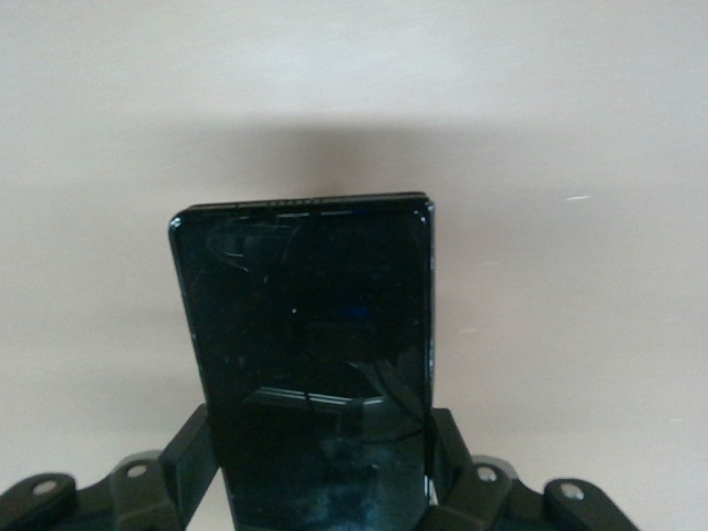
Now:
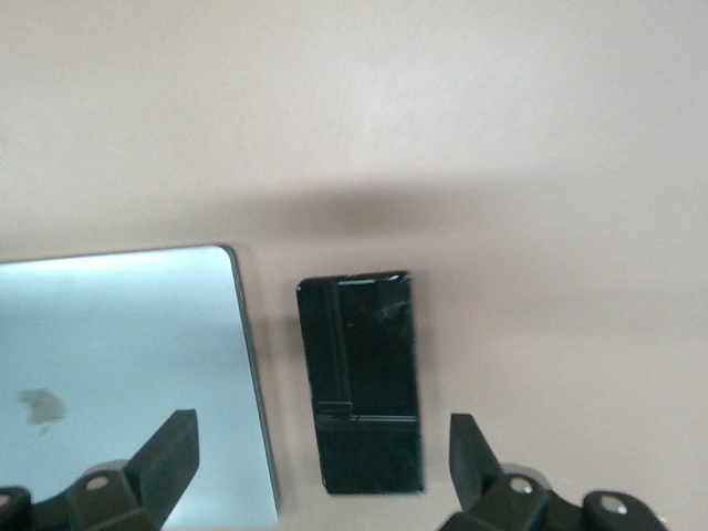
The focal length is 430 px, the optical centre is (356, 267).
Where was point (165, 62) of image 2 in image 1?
out of view
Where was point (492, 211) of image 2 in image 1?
[110, 223]
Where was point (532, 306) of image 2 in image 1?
[166, 324]
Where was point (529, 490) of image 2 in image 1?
on the gripper
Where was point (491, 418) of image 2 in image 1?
[142, 427]
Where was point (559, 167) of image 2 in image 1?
[174, 184]
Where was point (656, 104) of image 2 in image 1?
[269, 130]
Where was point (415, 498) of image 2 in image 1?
hidden
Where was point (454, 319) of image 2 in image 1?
[87, 329]
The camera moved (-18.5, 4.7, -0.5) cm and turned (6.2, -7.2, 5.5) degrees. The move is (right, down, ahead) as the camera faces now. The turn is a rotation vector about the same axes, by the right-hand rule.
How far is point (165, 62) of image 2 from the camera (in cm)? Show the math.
Match in image 1: out of view, so can't triangulate
Depth ≈ 24.6 cm
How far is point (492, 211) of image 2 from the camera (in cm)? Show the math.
Match in image 1: (110, 223)
Lens distortion: small
Without the rotation = (110, 223) rotated by (-6.2, 7.2, -5.5) degrees = (177, 291)
Parallax in x = 177 - 492 = -315 px
Pixels from centre = 177 - 356 = -179 px
Depth = (focal length · move right - pixels from centre · move ahead) / parallax = (430 · (-18.5) - (-179) · (-0.5)) / (-315) = (-7955 - 89.5) / (-315) = -8044.5 / (-315) = 25.5 cm
